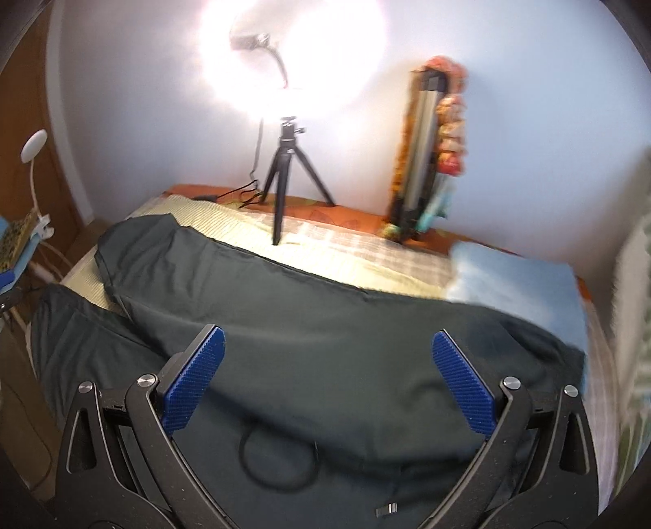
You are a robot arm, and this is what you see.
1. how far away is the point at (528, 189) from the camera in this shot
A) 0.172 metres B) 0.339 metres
B
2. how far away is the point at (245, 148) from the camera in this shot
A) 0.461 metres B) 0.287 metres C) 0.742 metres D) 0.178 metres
A
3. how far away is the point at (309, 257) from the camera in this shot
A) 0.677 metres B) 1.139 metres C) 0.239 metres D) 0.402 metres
D
